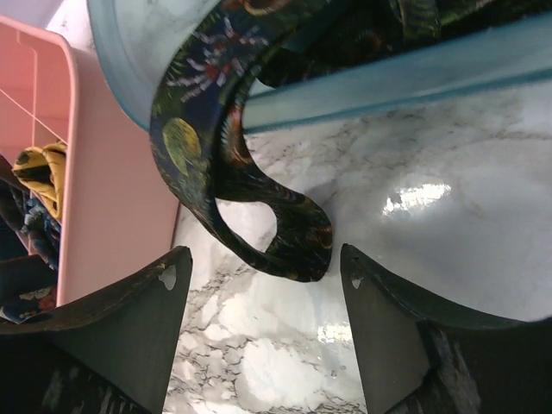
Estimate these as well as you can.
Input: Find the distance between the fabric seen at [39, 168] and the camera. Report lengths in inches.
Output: Around 9.7 in.
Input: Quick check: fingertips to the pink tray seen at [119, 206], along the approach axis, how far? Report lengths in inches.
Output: Around 2.3 in.
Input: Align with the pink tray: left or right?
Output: Left.
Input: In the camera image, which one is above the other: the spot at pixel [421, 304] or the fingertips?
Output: The fingertips.
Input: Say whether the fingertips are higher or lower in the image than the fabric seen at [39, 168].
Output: Lower.
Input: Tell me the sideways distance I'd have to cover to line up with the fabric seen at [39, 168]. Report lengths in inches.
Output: 6.6 in left.
